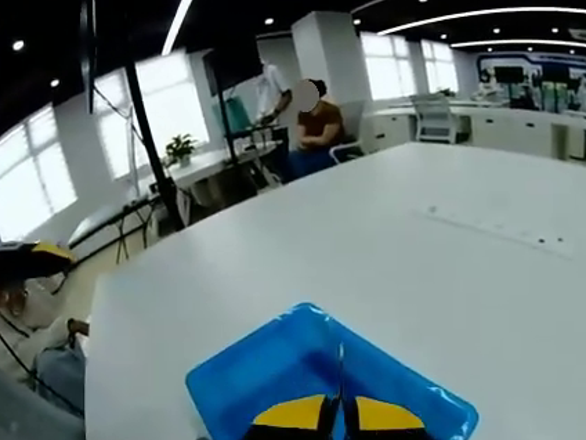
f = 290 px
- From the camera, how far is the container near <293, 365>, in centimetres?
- About 22.8 cm
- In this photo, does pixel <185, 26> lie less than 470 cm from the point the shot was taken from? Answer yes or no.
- Yes
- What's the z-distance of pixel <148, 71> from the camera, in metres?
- About 3.549 m
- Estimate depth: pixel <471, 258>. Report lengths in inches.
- About 12.1 in
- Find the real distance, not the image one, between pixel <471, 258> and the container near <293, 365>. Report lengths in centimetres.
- About 24.8 cm
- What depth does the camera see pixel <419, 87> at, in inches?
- About 209.5 in
